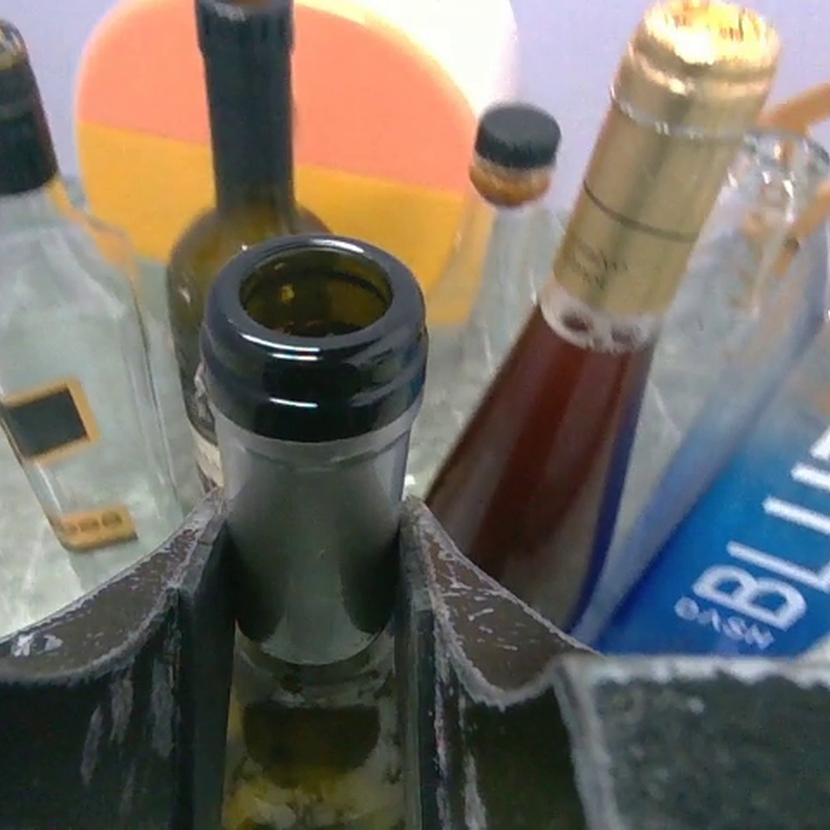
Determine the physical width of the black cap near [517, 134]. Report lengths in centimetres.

around 2.8cm

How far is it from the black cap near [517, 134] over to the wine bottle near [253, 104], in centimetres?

around 8.9cm

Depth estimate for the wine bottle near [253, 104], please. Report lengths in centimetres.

around 23.2cm

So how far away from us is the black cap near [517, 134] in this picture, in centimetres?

around 25.1cm

